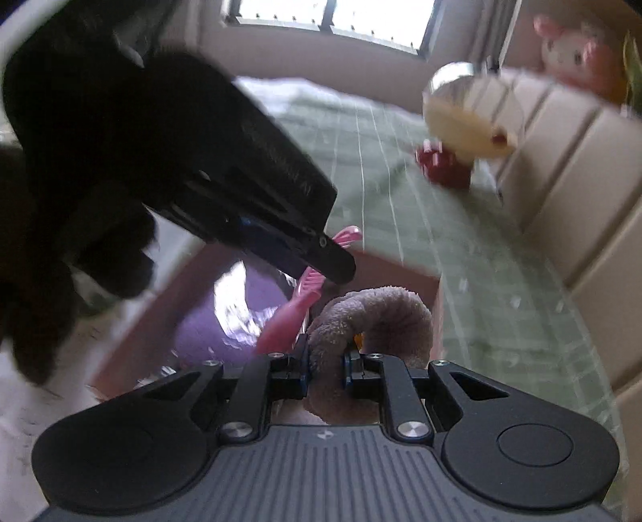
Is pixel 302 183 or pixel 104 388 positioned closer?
pixel 302 183

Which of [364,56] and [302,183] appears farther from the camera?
[364,56]

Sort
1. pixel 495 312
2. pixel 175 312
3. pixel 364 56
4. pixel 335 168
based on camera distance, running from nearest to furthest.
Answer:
pixel 175 312 < pixel 495 312 < pixel 335 168 < pixel 364 56

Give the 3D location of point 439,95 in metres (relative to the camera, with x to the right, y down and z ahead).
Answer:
(0.228, -0.349, 0.495)

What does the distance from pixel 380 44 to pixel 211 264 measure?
192.7 centimetres

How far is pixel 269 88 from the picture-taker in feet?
2.868

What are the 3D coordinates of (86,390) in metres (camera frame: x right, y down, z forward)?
(-0.191, 0.096, 0.169)

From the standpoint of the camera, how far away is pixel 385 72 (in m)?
1.585

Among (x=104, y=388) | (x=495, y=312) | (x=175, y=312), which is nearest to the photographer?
(x=104, y=388)

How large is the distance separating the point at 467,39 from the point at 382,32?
549 mm

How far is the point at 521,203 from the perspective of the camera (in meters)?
0.519

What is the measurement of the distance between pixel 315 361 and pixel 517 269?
0.422 meters

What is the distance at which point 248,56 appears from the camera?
1.584 metres

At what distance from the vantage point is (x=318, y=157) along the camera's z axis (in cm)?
51.8

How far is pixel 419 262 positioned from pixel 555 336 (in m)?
0.225

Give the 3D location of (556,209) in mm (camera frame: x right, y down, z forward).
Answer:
(411, -108, 407)

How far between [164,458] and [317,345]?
0.070m

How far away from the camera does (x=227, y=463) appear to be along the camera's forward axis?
0.045 meters

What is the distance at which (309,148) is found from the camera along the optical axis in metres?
0.539

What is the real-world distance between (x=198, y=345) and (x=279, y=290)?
7.4cm

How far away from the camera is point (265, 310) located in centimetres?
19.5

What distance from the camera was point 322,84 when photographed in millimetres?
1686

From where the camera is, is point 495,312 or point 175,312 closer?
point 175,312
